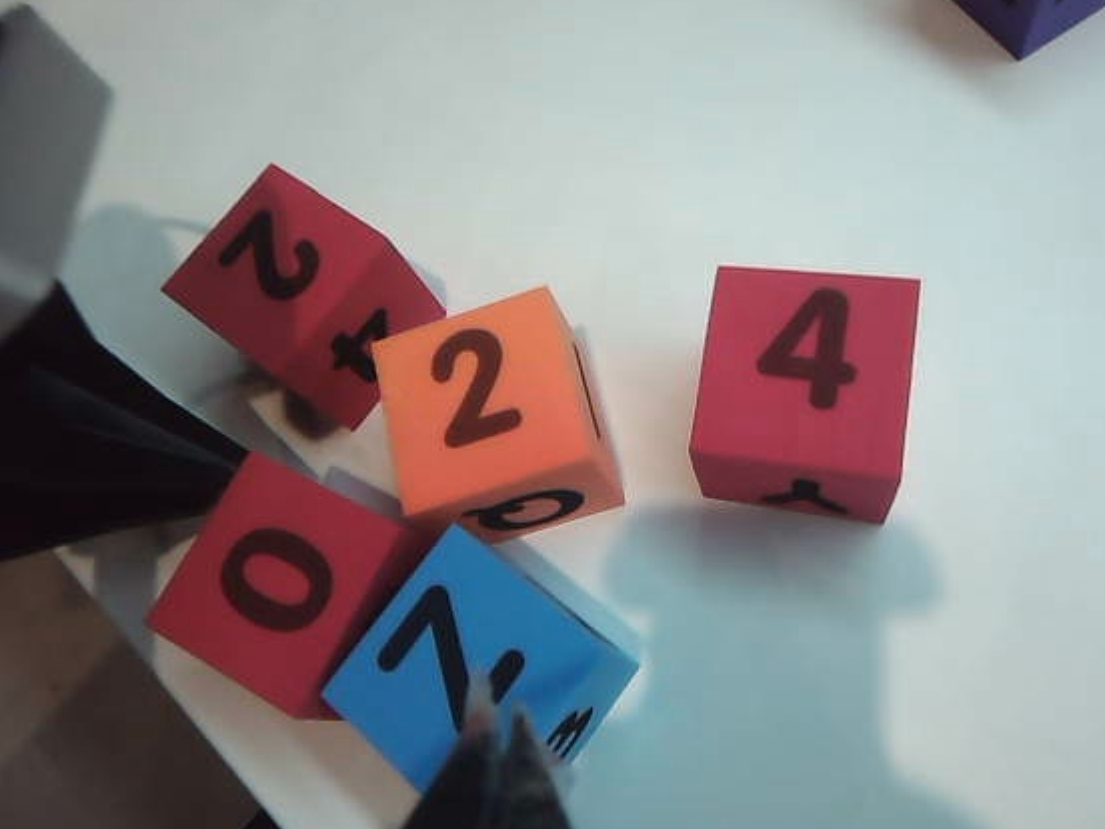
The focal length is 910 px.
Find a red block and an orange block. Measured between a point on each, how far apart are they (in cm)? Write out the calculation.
Red block: pixel (291, 567), depth ≈ 23.1 cm
Orange block: pixel (497, 431), depth ≈ 23.1 cm
Difference in the image plane ≈ 6.2 cm
Depth difference = 23.1 - 23.1 = 0.0 cm
Straight-line distance = √(difference in the image plane² + depth difference²) = √(6.2² + 0.0²) = 6.2 cm
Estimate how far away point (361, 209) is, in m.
0.33
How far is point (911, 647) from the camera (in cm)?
24.0
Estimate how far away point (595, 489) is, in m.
0.25
